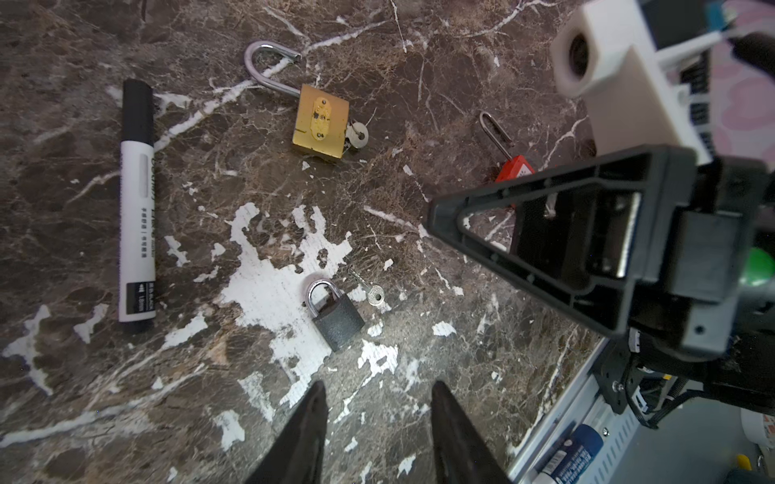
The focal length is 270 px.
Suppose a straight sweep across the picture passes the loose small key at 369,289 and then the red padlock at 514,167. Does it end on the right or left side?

Right.

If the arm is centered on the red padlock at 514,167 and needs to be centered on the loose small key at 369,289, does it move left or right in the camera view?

Left.

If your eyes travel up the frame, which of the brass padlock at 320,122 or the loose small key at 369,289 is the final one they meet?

The brass padlock.

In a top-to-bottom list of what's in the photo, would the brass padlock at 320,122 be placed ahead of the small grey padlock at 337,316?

Yes.

